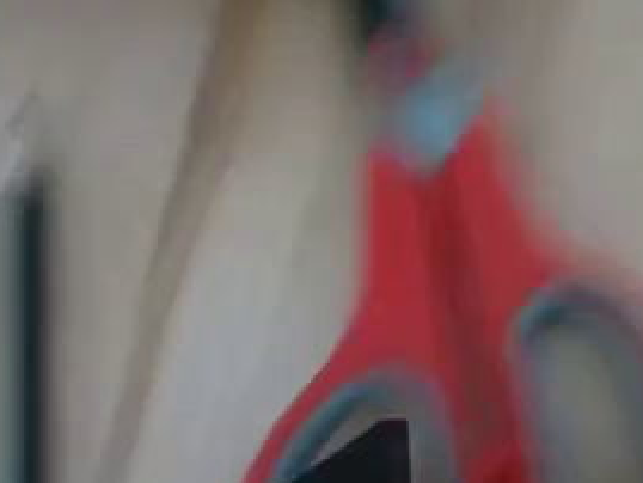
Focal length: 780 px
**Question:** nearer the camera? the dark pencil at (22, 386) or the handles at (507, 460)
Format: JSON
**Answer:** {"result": "handles"}

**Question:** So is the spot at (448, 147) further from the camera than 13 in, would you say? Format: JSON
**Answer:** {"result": false}

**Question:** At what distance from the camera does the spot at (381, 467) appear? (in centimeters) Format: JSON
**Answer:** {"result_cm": 8.8}

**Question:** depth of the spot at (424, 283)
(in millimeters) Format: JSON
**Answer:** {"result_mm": 135}

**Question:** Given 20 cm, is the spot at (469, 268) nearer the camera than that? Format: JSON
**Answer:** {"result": true}

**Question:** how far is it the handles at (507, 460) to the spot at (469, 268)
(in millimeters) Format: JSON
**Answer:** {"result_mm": 34}

